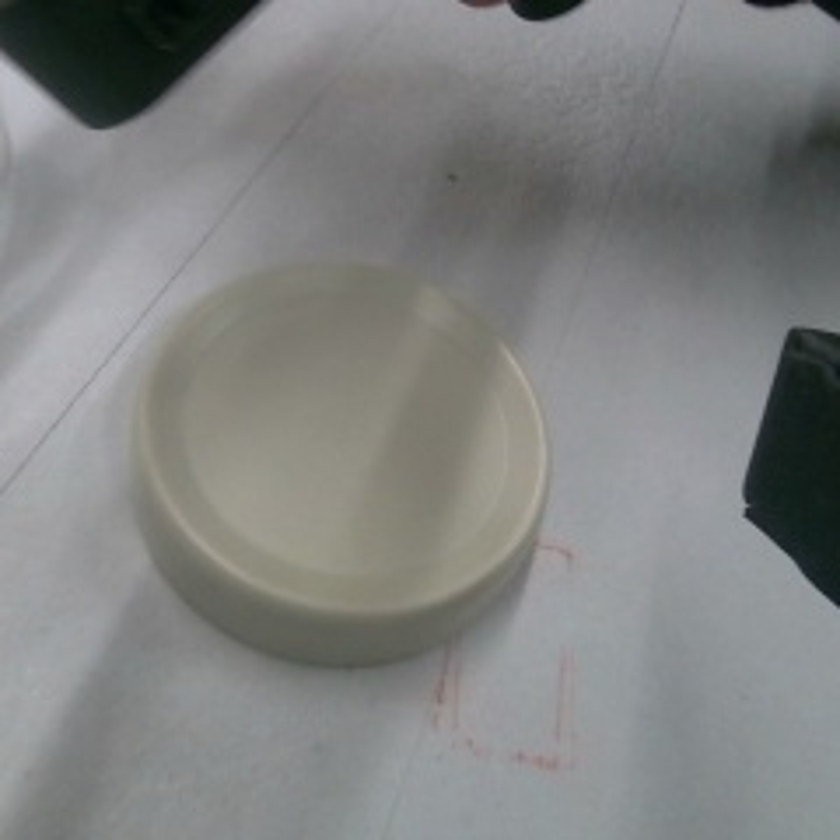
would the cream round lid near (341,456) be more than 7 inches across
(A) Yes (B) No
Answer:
B
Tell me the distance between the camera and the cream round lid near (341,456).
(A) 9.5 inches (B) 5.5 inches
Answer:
B
